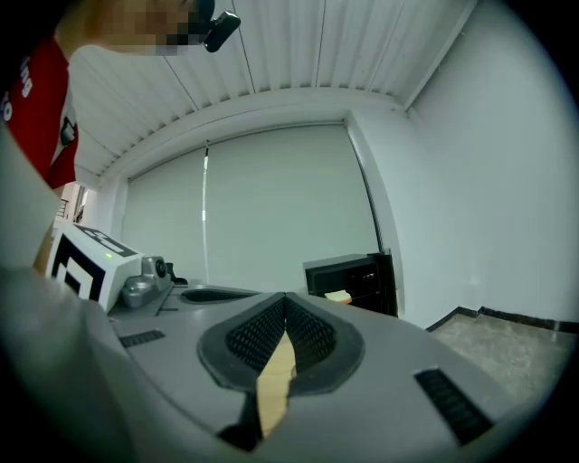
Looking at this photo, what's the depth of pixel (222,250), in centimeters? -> 125cm
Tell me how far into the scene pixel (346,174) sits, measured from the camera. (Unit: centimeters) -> 134cm
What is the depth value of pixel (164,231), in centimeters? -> 131cm
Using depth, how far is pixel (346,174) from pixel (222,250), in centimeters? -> 150cm
